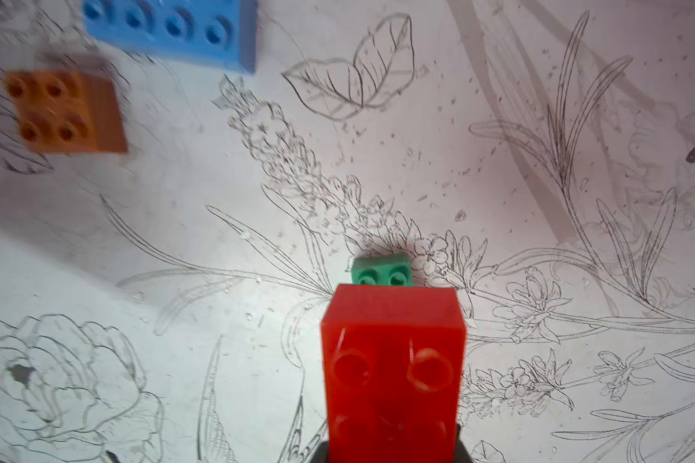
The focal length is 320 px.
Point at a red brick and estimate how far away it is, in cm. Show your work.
Location: (392, 373)
Endpoints: (327, 410), (456, 417)
Size in pixels = sqrt((456 - 327)^2 + (417 - 410)^2) = 129 px
True size: about 3.1 cm
Depth = focal length * true size / size in pixels = 320 * 3.1 / 129 = 7.7 cm
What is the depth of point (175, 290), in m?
0.188
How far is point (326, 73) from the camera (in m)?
0.158
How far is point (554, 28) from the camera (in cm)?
15.5
